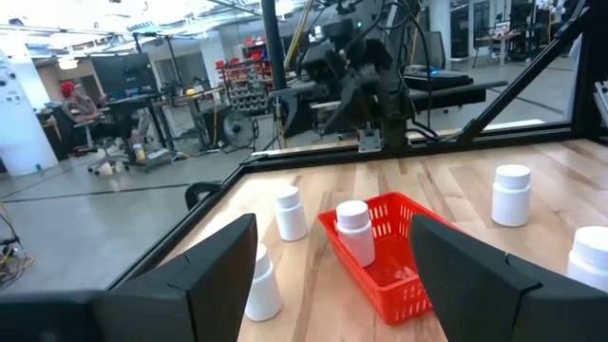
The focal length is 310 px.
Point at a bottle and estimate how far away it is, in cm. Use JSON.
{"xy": [355, 231], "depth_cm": 33.8}
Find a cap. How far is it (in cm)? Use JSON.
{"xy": [351, 210], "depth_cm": 34.2}
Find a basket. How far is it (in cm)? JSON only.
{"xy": [404, 302], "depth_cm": 26.1}
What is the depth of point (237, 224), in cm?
9.6
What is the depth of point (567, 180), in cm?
46.0
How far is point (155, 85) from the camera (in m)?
4.07
